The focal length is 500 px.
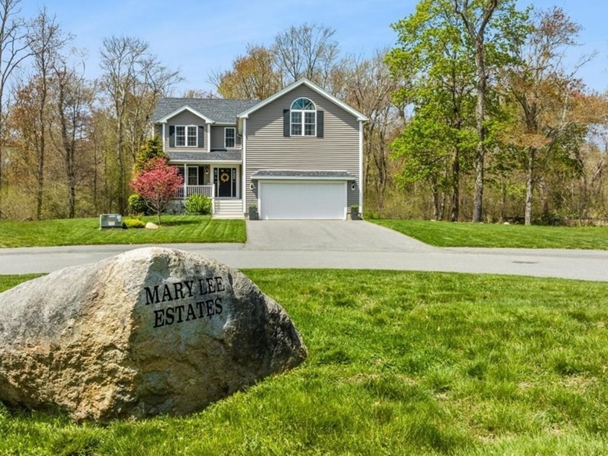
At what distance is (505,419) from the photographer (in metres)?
3.32

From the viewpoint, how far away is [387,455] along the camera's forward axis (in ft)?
9.50

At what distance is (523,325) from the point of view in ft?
18.0

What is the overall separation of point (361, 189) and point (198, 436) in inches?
1006

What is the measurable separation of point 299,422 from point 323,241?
49.9ft

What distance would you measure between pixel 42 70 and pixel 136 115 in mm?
7769

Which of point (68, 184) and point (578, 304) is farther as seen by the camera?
point (68, 184)

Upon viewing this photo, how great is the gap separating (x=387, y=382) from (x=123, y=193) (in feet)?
120

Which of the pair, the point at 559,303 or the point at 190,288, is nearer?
the point at 190,288

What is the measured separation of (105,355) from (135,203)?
24.0 m

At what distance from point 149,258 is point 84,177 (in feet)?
125

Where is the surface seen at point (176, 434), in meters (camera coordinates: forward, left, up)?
(3.30, 0.82, -1.33)

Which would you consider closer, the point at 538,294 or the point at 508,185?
the point at 538,294

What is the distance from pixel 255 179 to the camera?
88.8 feet

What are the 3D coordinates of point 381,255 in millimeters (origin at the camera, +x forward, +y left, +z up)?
(15081, -2329, -807)

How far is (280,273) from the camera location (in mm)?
10109

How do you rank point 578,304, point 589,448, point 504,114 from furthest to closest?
point 504,114
point 578,304
point 589,448

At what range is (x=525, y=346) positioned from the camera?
15.5 feet

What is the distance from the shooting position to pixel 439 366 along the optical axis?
436 centimetres

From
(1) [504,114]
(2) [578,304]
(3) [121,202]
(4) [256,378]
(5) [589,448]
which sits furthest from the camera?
(3) [121,202]

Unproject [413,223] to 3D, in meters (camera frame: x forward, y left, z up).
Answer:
(23.19, -5.07, 0.20)

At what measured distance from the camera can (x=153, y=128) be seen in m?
31.5

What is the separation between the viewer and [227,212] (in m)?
28.3
